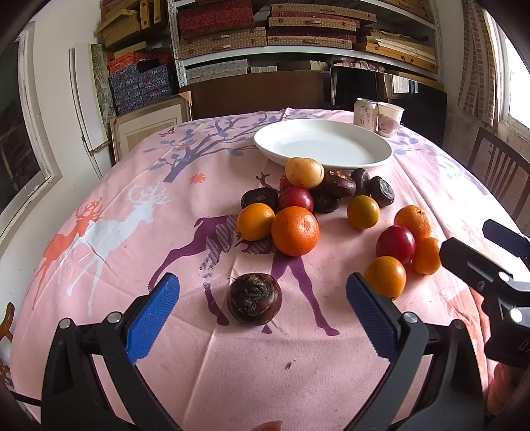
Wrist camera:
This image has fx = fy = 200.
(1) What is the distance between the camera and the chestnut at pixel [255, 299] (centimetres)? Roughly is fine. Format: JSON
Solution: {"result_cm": 14}
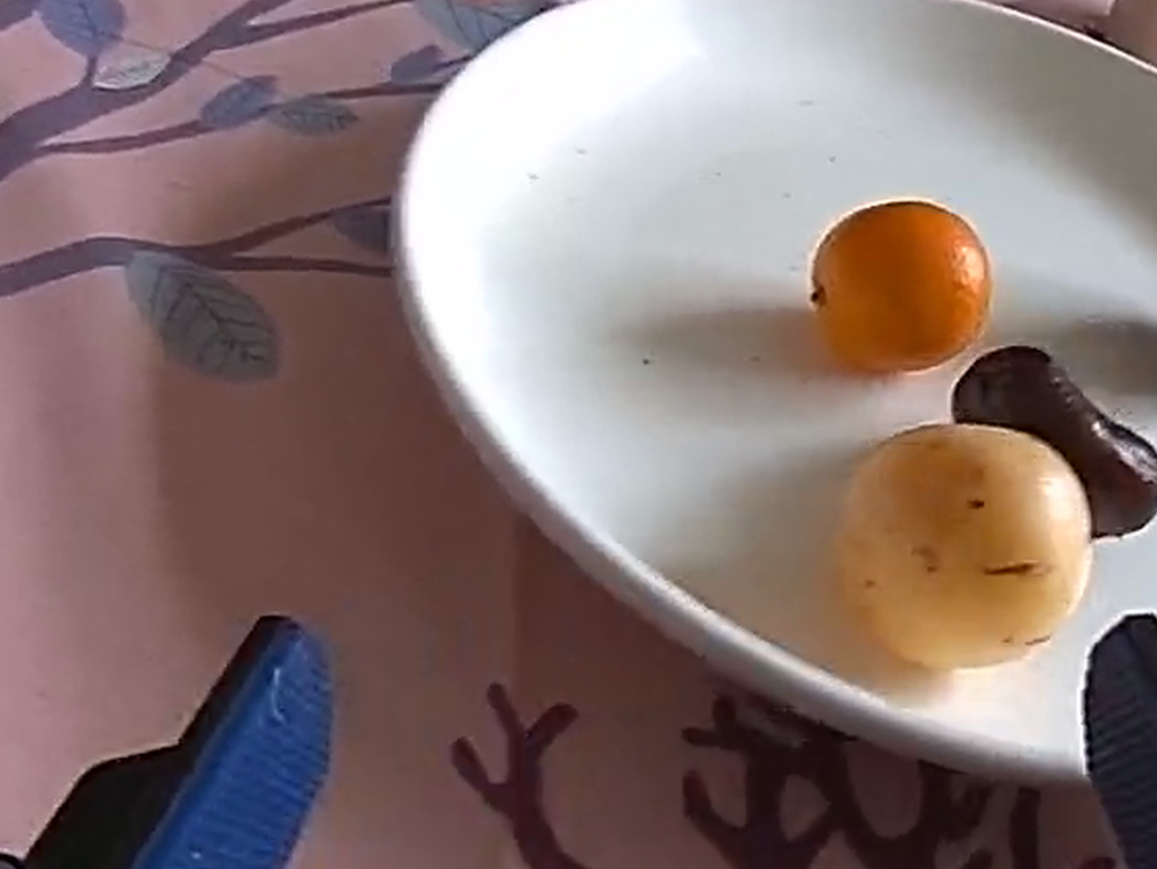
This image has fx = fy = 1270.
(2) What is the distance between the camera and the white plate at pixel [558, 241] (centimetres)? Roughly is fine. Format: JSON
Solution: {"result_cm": 28}
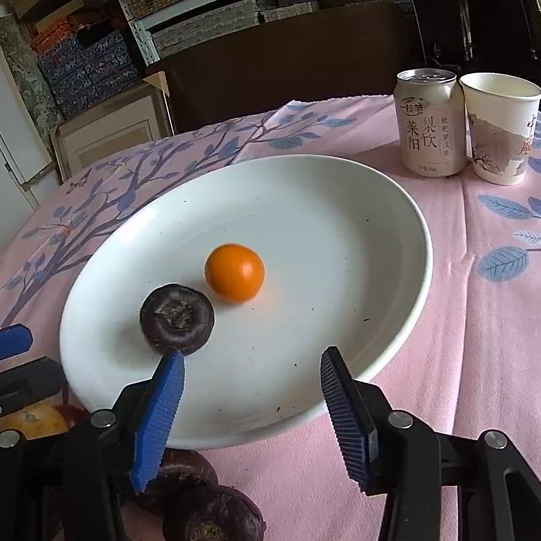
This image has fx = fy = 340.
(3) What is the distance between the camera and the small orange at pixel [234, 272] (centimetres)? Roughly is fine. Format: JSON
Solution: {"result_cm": 20}
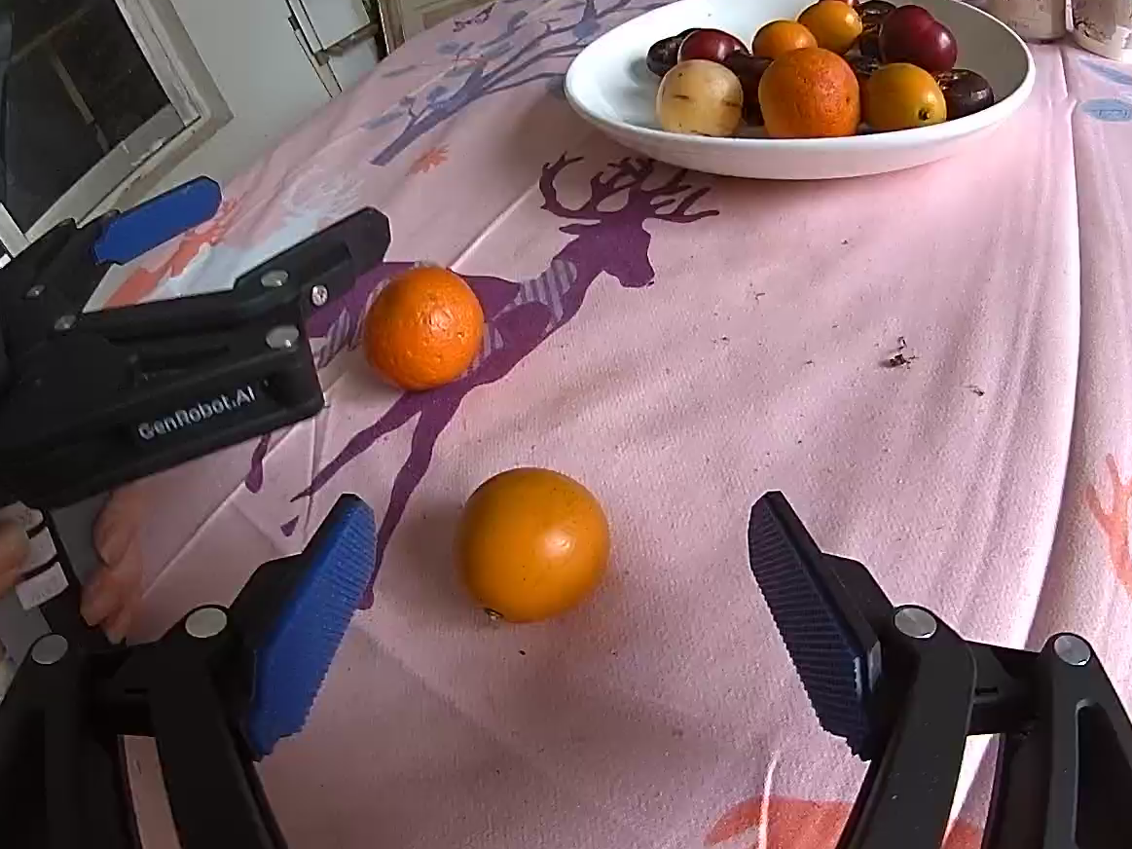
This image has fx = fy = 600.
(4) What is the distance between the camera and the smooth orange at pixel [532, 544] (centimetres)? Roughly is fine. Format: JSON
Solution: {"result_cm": 13}
